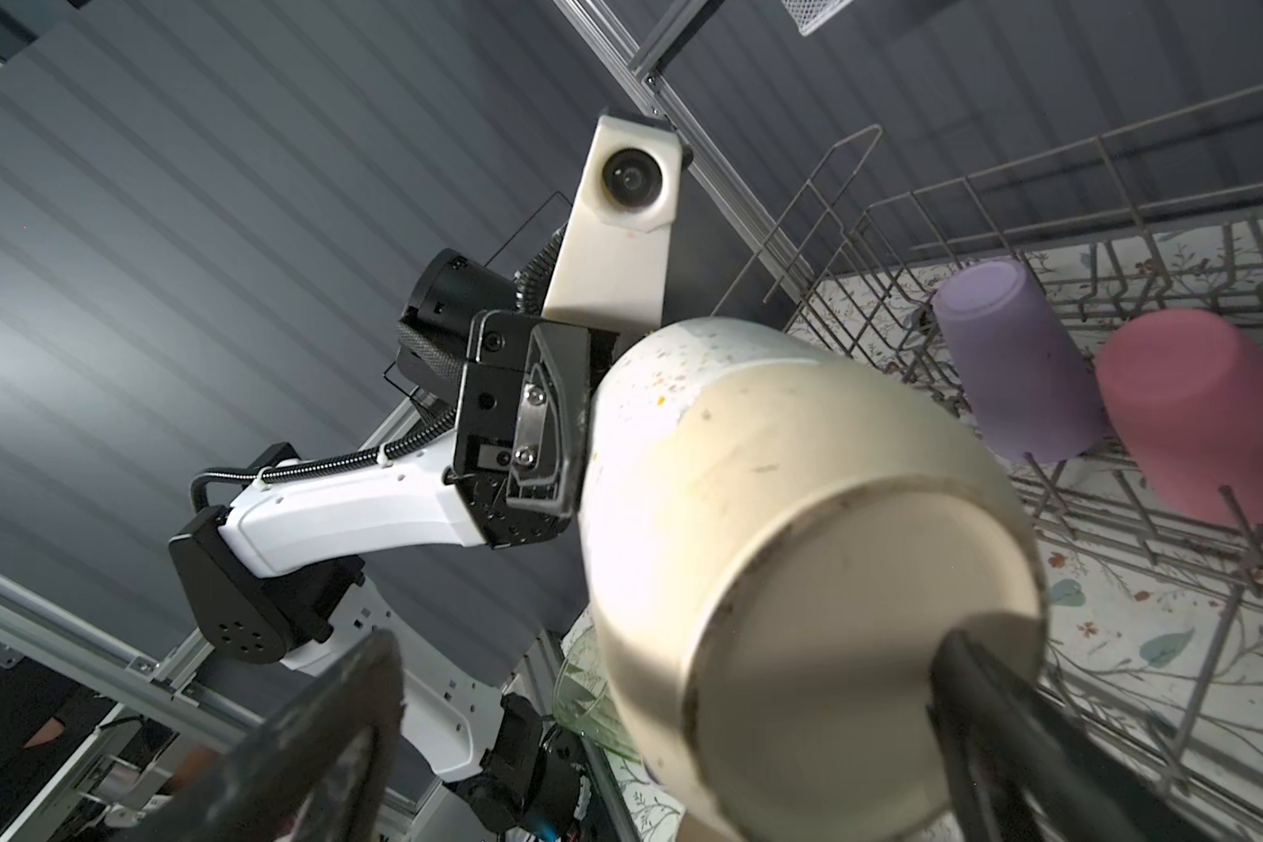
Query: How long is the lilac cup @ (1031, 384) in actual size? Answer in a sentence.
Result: Taking its longest dimension, the lilac cup @ (1031, 384) measures about 145 millimeters.
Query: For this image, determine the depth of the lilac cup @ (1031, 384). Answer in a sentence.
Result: By my estimate, the lilac cup @ (1031, 384) is 362 millimeters from the camera.
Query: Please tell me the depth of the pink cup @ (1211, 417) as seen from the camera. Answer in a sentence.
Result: The z-distance from the camera to the pink cup @ (1211, 417) is 260 millimeters.
